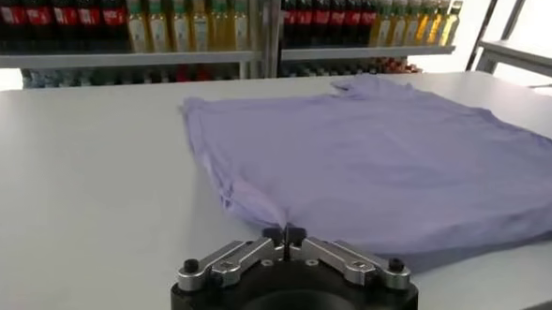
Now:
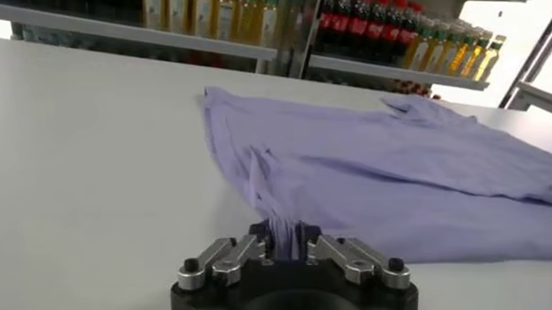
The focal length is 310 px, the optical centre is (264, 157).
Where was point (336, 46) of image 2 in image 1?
[306, 38]
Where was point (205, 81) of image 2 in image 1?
[184, 93]
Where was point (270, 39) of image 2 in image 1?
[245, 43]
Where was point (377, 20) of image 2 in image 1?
[337, 8]
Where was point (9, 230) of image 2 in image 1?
[74, 207]
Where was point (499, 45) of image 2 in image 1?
[457, 10]
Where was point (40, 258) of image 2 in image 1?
[95, 218]
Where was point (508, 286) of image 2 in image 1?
[392, 199]
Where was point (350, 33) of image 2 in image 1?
[316, 24]
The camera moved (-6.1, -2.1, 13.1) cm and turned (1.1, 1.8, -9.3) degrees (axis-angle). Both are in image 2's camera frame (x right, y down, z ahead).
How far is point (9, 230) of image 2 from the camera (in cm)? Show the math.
In image 1: (74, 207)
Lens distortion: small
Corrected for the turn = (74, 207) rotated by (-1.1, -1.8, 9.3) degrees = (54, 181)
Parallax in y = 181 - 230 = -49 px
Pixels from centre = 181 - 157 = 24 px
Depth = (focal length × move down - pixels from centre × move ahead) / parallax = (310 × (-2.1) - 24 × 13.1) / (-49) = (-651 - 314.4) / (-49) = -965.4 / (-49) = 19.7 cm
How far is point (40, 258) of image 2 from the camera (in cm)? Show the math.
In image 1: (95, 218)
Lens distortion: small
Corrected for the turn = (95, 218) rotated by (-1.1, -1.8, 9.3) degrees = (73, 196)
Parallax in y = 196 - 258 = -62 px
Pixels from centre = 196 - 157 = 39 px
Depth = (focal length × move down - pixels from centre × move ahead) / parallax = (310 × (-2.1) - 39 × 13.1) / (-62) = (-651 - 510.9) / (-62) = -1161.9 / (-62) = 18.7 cm
